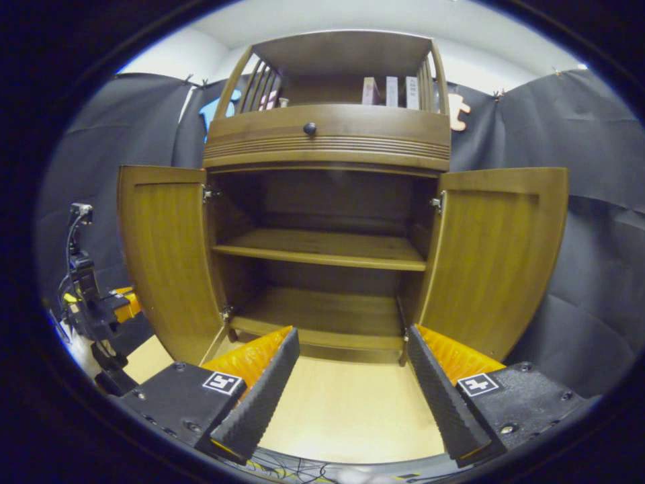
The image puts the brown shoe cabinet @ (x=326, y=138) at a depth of 35.4 cm.
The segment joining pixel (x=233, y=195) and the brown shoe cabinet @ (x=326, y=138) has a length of 32.4 cm.
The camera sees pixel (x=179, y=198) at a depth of 35.4 cm.
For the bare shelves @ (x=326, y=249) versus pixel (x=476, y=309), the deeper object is the bare shelves @ (x=326, y=249).
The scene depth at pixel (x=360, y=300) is 71.9 cm.
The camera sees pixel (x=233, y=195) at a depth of 54.7 cm.
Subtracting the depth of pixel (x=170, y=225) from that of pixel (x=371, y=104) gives 12.1 cm.
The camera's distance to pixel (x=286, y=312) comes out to 63.5 cm.
